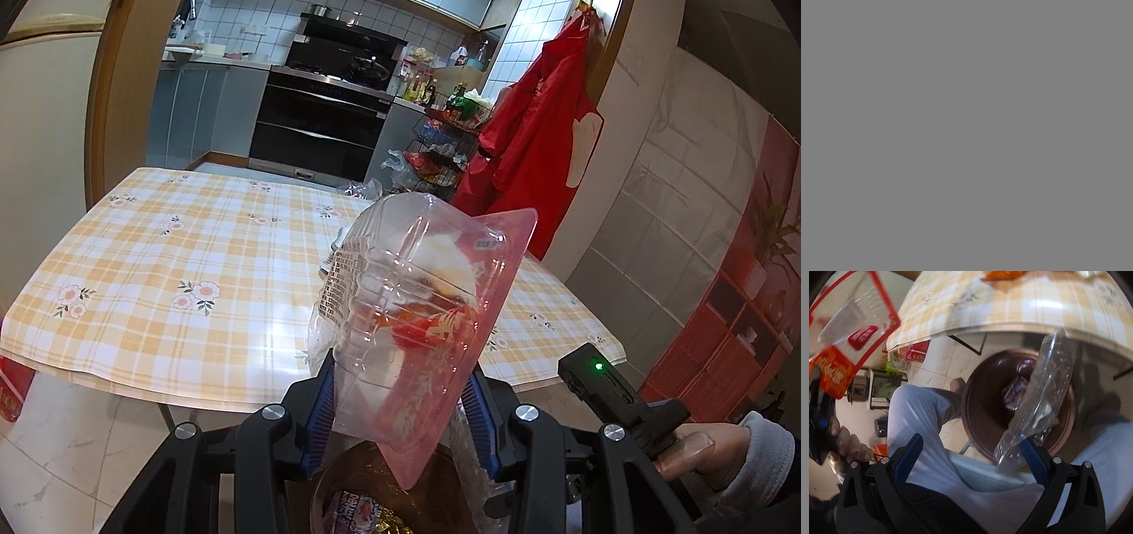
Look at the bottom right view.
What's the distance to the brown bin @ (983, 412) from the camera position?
about 36.1 cm
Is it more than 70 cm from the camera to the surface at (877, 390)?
yes
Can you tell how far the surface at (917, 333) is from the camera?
about 26.2 cm
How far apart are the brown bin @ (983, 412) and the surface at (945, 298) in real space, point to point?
about 32.4 cm
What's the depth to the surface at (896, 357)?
about 102.7 cm
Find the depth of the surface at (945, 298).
about 21.0 cm
